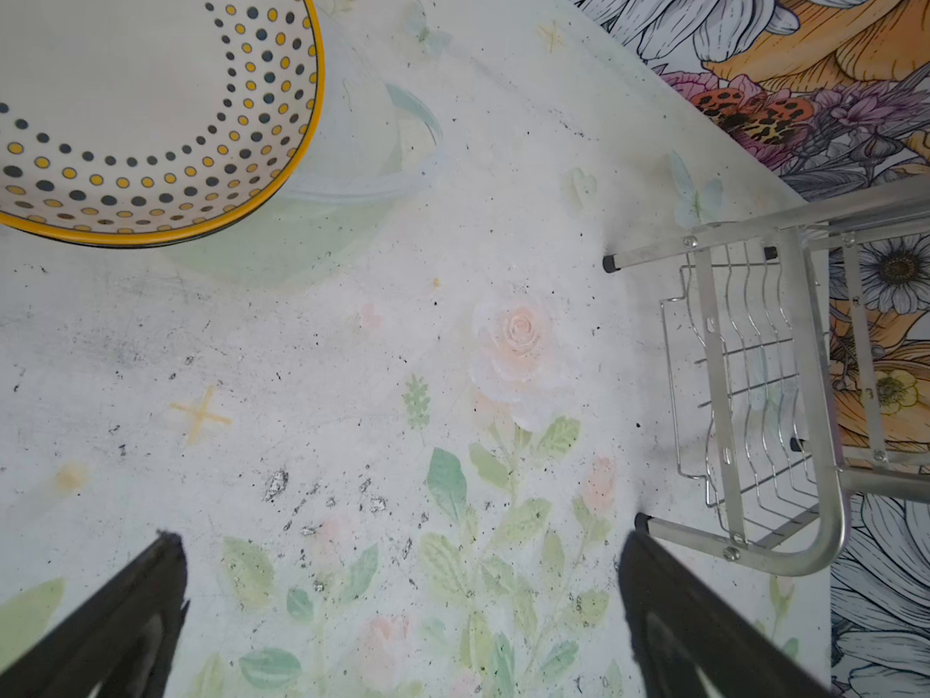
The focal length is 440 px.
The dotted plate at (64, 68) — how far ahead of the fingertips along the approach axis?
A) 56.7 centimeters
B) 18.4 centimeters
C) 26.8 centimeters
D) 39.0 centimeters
B
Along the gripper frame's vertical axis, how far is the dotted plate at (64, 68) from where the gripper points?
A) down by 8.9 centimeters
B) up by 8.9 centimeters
B
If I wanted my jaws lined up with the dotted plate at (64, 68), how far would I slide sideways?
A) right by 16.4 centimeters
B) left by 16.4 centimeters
B
